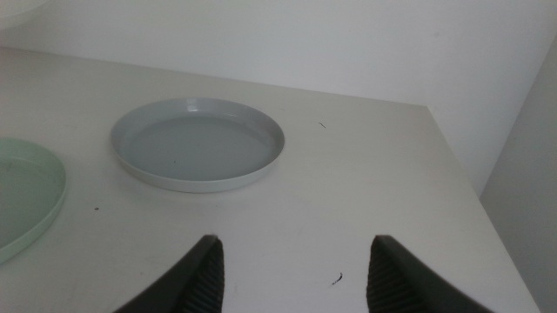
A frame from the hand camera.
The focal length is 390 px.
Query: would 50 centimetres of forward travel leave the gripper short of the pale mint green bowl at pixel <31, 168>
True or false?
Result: False.
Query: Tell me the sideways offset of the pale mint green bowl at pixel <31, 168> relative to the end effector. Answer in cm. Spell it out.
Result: Left by twenty-four centimetres.
